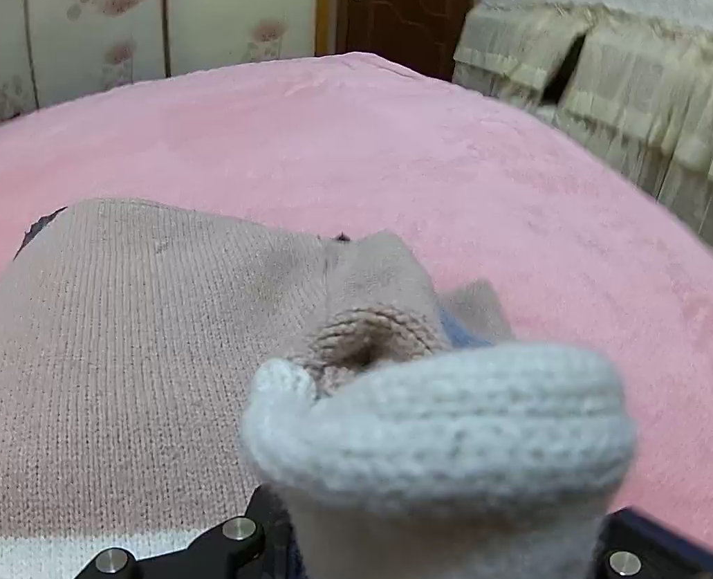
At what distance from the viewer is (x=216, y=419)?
11.9 centimetres

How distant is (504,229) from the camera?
311mm

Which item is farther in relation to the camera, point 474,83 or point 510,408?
point 474,83

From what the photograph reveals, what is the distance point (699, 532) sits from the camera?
0.401 feet

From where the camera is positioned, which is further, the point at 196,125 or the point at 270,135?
the point at 196,125

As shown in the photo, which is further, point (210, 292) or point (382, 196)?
point (382, 196)

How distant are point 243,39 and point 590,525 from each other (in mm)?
2145

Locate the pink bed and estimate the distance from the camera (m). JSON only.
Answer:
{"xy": [436, 166], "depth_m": 0.409}

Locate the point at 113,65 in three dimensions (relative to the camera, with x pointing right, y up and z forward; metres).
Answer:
(-1.137, 1.104, 1.580)

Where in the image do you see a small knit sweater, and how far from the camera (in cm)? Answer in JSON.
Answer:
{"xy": [124, 373], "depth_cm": 12.3}

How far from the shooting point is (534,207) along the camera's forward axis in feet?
1.146

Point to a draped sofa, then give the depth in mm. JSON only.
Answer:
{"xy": [677, 81], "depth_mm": 705}

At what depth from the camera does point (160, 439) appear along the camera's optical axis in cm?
11.1

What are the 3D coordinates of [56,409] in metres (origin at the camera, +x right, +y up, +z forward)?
(-0.098, -0.035, 0.109)

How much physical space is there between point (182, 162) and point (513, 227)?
1.139 feet

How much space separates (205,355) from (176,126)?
1.869ft

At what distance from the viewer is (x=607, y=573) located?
0.176 ft

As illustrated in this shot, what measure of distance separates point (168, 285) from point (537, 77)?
136.3 centimetres

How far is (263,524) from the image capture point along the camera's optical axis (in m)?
0.074

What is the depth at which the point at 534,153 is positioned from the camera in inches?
18.04
